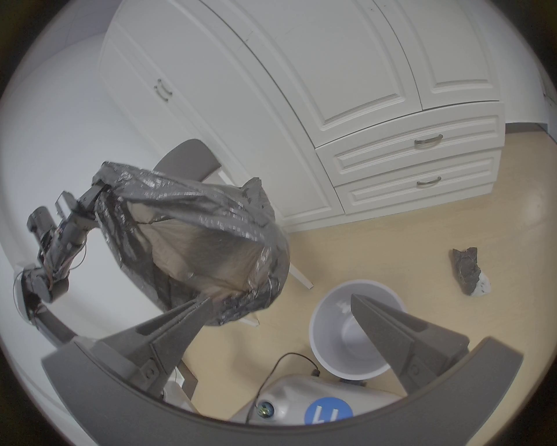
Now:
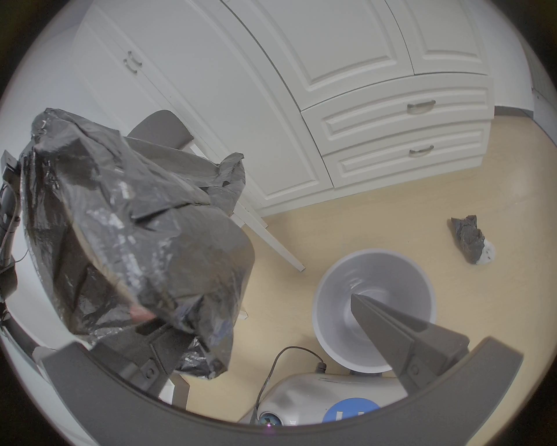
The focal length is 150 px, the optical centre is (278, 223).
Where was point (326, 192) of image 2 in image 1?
[338, 217]
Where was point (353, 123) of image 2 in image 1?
[363, 159]
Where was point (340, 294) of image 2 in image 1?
[337, 313]
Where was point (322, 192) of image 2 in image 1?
[334, 217]
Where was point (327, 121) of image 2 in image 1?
[338, 157]
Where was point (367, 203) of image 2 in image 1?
[375, 229]
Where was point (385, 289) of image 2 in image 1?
hidden
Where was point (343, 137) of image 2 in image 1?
[354, 171]
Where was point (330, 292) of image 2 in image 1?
[327, 311]
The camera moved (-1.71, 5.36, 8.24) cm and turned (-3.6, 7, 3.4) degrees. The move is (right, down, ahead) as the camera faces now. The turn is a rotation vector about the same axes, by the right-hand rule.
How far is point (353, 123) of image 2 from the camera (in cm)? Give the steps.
Same point in image 1: (363, 159)
Lens distortion: too large to triangulate
Estimated depth ≈ 41.1 cm
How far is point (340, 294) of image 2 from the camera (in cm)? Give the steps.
Same point in image 1: (337, 313)
Lens distortion: too large to triangulate
Estimated depth ≈ 36.4 cm
